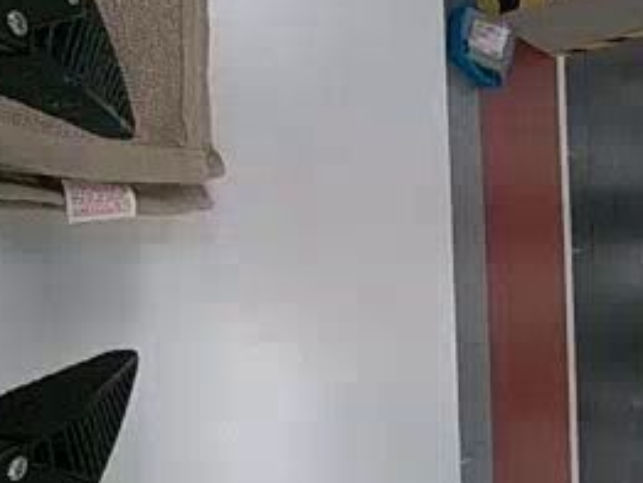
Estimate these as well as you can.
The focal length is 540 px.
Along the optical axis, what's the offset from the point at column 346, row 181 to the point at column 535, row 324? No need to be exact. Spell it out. Two hundred ten centimetres.
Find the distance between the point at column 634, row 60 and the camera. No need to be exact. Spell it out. Three hundred eighty-two centimetres.
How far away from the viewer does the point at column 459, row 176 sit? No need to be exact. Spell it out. One hundred ninety-nine centimetres.
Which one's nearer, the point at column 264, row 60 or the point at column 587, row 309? The point at column 264, row 60.
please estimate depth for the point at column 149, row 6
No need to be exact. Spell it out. Twenty-five centimetres.
